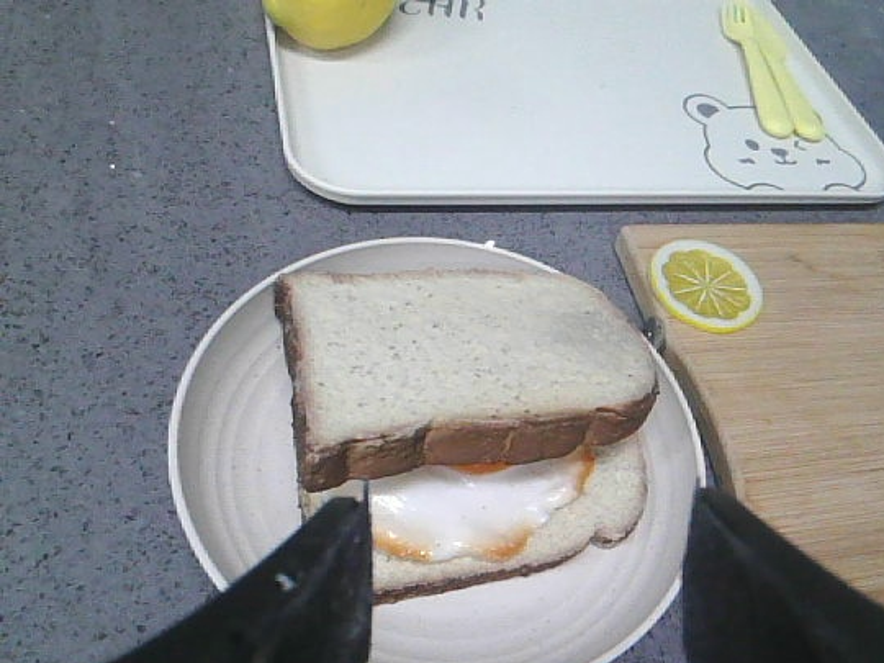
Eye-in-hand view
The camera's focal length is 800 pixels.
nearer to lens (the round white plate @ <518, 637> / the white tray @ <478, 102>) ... the round white plate
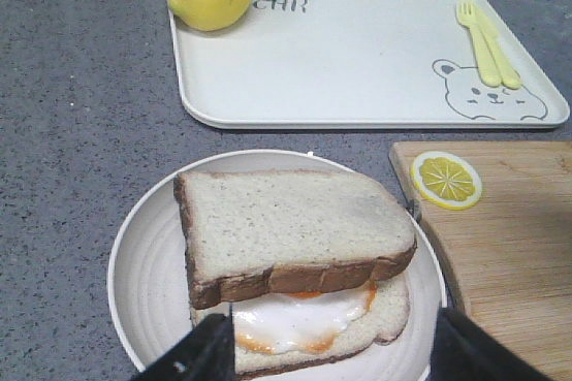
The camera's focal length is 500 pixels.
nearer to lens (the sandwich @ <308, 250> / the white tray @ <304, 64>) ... the sandwich
